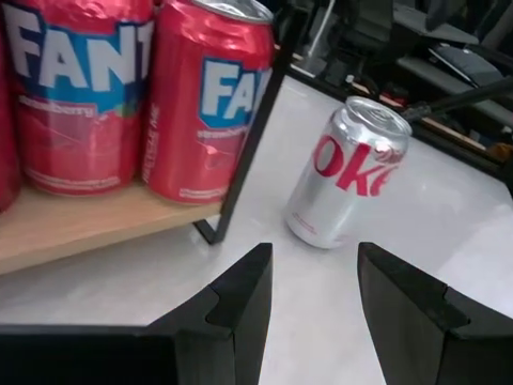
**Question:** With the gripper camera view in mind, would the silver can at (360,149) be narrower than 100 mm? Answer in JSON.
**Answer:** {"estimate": true}

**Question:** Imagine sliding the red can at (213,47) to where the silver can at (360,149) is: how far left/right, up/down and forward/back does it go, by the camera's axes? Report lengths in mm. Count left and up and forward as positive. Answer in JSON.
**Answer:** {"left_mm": -90, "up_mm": -37, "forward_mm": 87}

